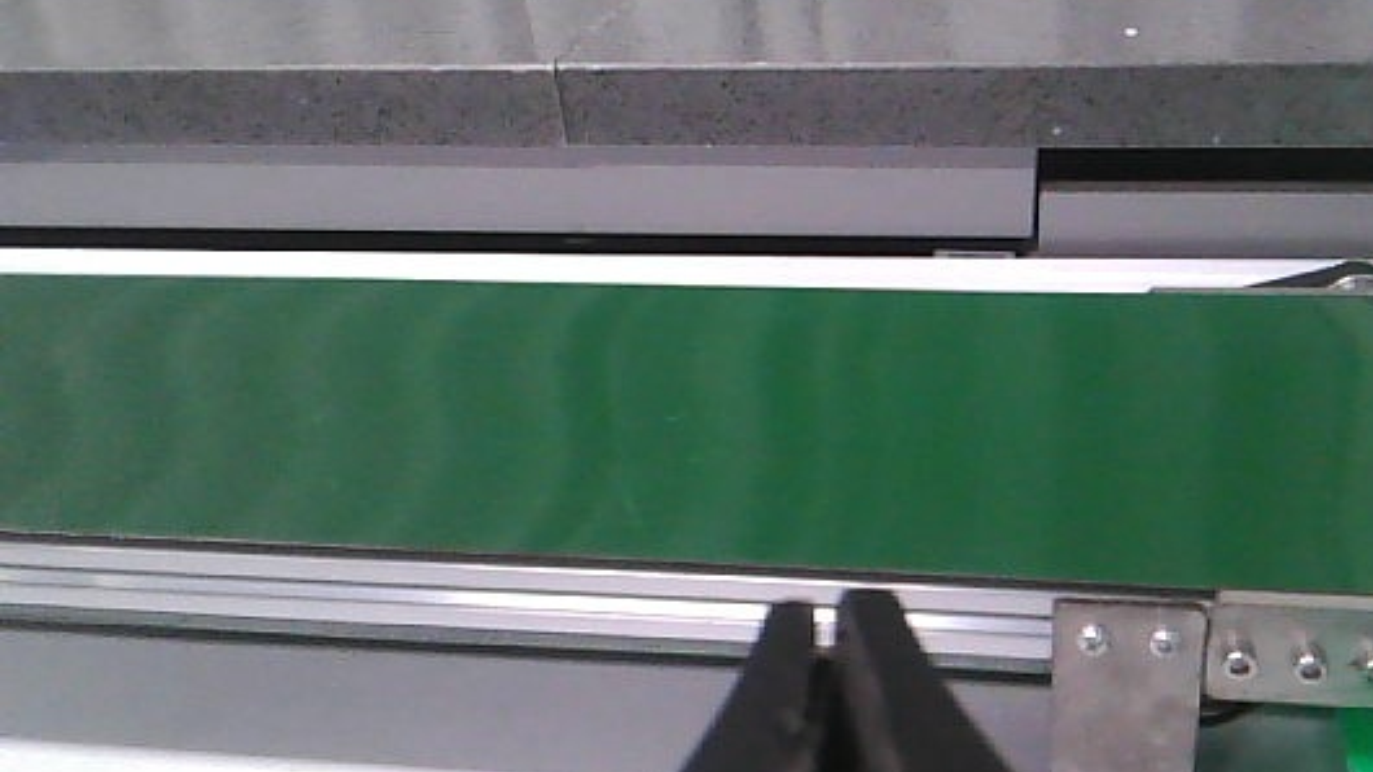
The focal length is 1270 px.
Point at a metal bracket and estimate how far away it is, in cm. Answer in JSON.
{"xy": [1125, 654], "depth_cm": 29.3}
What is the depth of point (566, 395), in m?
0.379
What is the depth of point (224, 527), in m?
0.327
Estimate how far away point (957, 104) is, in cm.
57.5
